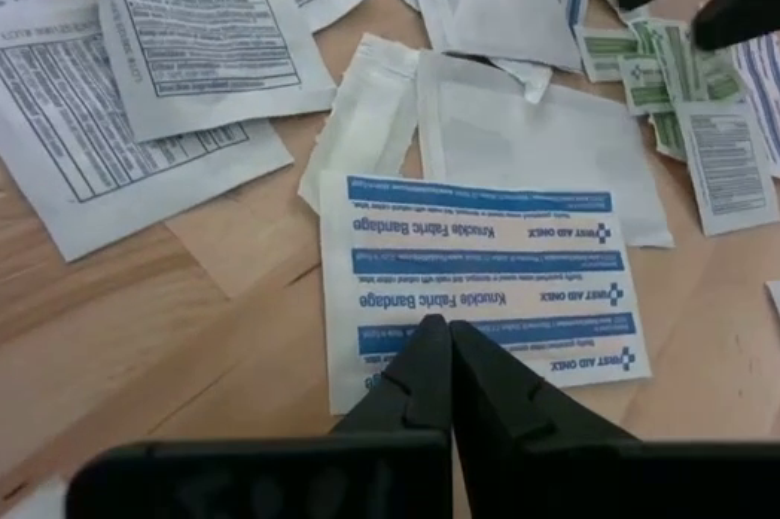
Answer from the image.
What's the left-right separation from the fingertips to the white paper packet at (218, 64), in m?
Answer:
Left by 0.054 metres.
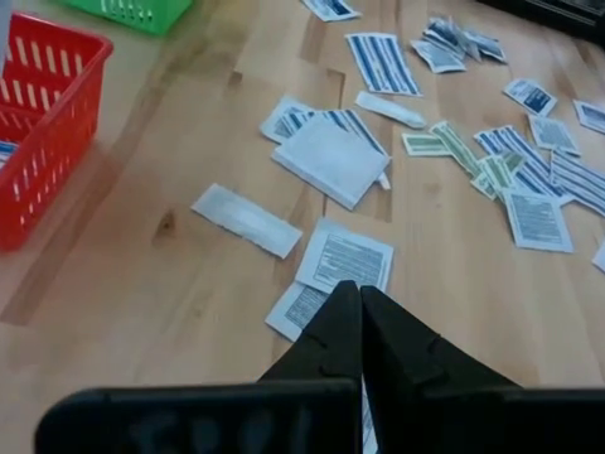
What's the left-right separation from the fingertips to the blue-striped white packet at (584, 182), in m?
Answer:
Right by 0.210 metres.
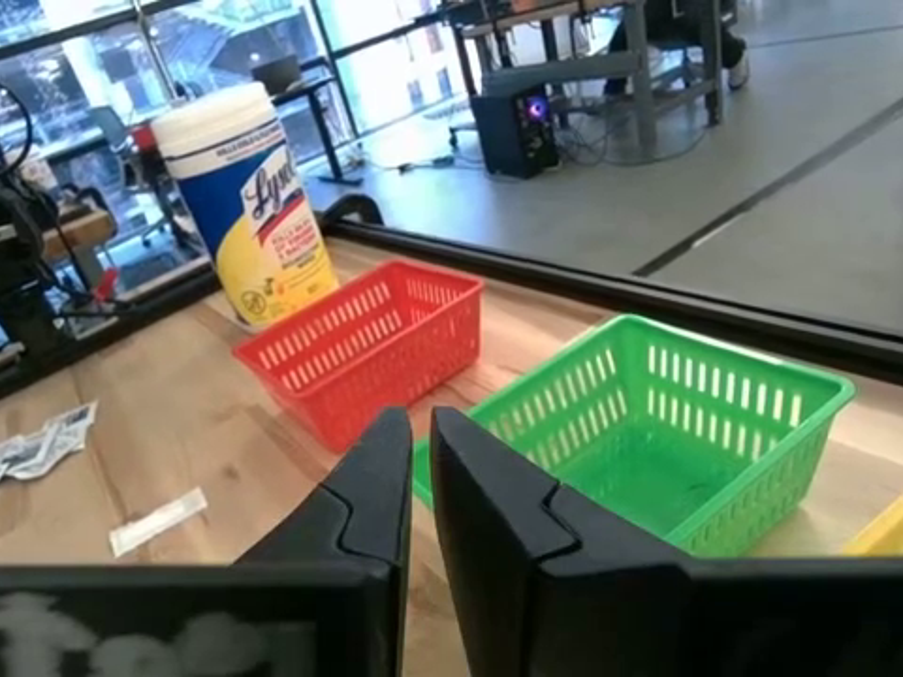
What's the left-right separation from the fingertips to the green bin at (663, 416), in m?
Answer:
Right by 0.135 metres.
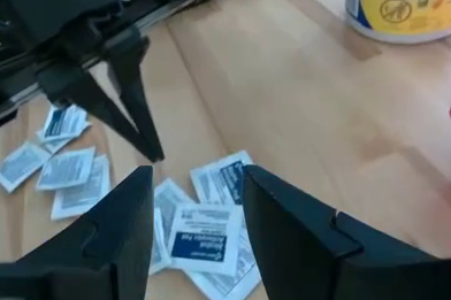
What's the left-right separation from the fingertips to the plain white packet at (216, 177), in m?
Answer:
Right by 0.025 metres.
